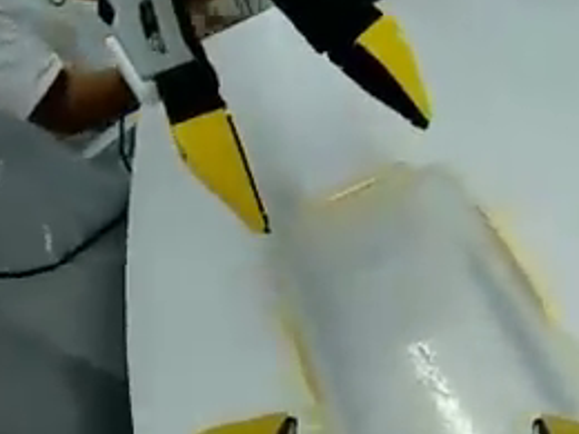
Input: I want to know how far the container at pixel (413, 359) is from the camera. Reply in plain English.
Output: 25.3 cm, roughly.
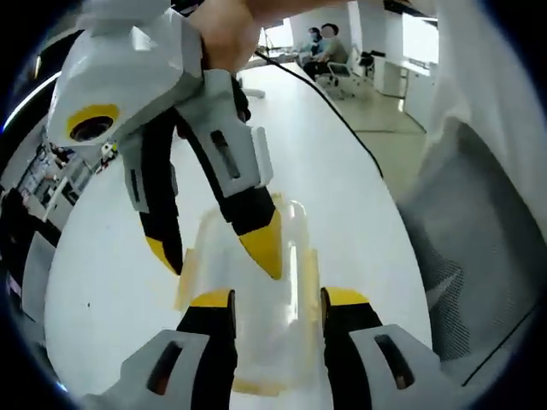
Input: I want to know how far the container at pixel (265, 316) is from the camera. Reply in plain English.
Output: 17.4 cm, roughly.
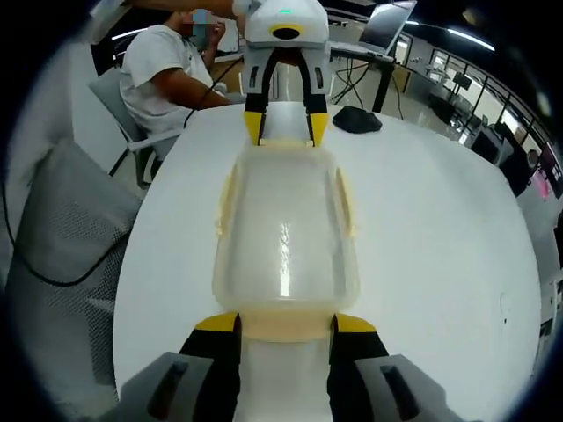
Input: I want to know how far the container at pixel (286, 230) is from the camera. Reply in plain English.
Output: 16.0 cm, roughly.
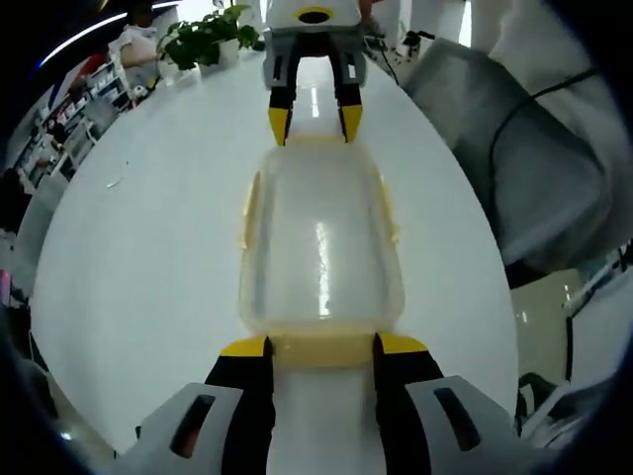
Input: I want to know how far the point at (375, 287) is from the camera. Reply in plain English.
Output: 16.5 cm, roughly.
